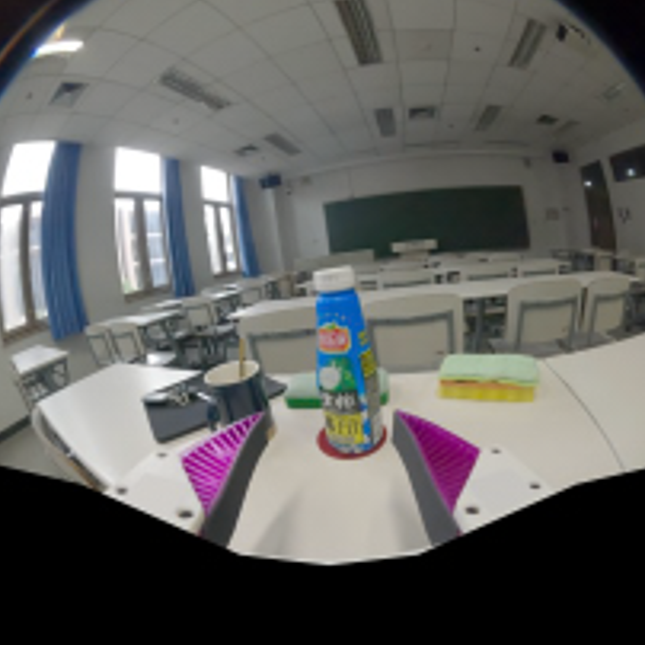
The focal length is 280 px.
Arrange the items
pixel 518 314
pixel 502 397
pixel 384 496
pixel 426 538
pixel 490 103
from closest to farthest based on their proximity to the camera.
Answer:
pixel 426 538 → pixel 384 496 → pixel 502 397 → pixel 518 314 → pixel 490 103

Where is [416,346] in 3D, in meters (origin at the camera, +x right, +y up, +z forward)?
(0.378, -0.098, 1.080)

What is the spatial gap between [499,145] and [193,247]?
258.93 inches

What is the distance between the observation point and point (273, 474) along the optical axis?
0.284 meters

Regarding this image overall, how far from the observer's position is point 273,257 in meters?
6.444

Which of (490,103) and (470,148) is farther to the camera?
(470,148)

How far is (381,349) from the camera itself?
1113mm

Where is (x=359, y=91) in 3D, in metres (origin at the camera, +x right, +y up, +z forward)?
(0.439, 2.869, 2.548)

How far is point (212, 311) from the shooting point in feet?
8.185

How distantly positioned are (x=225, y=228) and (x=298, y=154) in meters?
2.215

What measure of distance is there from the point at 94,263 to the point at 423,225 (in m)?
6.068

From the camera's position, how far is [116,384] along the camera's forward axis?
1.936 feet

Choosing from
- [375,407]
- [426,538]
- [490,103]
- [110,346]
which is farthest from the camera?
[490,103]

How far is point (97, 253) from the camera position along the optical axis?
8.942 ft

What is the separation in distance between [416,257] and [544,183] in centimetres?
399.6

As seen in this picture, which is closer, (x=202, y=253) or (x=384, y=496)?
(x=384, y=496)

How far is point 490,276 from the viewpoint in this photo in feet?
6.091

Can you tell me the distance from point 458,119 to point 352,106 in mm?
1862

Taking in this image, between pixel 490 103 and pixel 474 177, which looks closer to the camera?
pixel 490 103

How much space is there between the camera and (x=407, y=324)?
3.454 feet

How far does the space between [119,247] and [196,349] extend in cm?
198.4

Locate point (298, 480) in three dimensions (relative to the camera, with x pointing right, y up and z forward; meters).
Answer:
(-0.027, -0.174, 0.271)

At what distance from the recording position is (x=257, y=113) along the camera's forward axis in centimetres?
287.2
